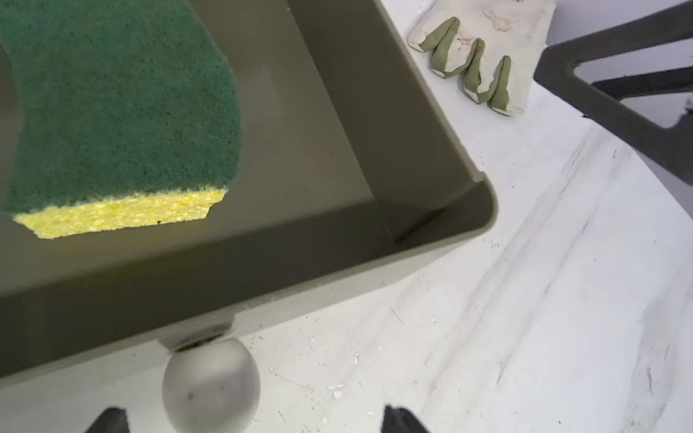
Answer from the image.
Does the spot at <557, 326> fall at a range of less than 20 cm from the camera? nope
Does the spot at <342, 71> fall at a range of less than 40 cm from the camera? yep
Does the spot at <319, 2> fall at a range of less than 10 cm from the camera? nope
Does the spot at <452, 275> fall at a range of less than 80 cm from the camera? yep
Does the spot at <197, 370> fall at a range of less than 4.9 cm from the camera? nope
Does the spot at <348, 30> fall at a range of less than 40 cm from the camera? yep
